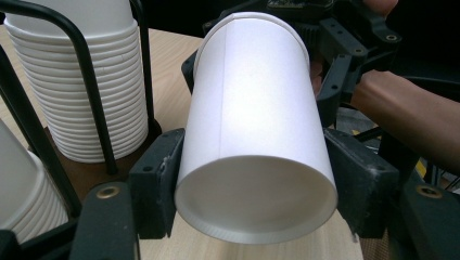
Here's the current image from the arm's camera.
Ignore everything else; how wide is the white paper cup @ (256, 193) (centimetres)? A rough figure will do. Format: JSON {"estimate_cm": 4}
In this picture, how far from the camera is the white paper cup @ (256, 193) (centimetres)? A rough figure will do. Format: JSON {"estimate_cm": 7}
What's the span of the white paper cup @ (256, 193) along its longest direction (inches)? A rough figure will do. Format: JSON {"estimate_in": 4}
